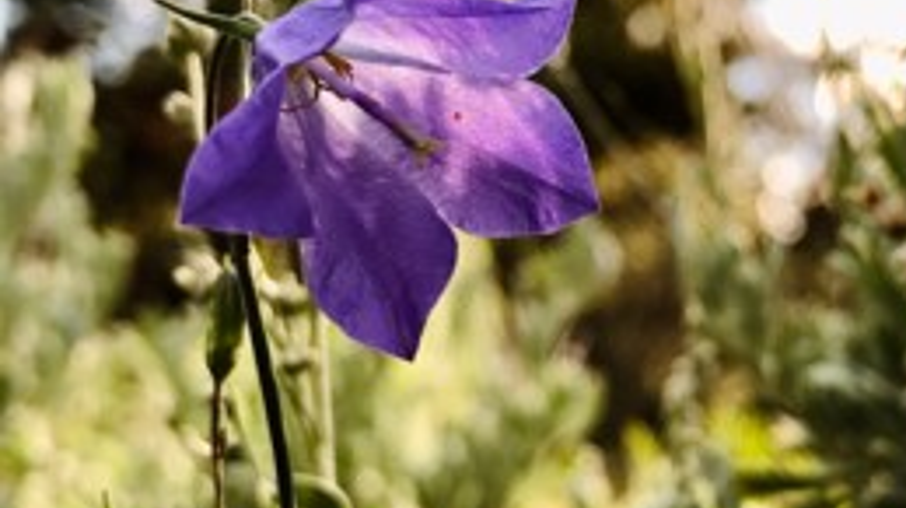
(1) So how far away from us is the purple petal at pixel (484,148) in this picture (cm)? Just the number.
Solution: 27.3
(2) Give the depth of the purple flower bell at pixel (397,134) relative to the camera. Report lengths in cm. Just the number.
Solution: 27.3
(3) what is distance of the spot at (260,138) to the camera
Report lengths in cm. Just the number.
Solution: 24.2
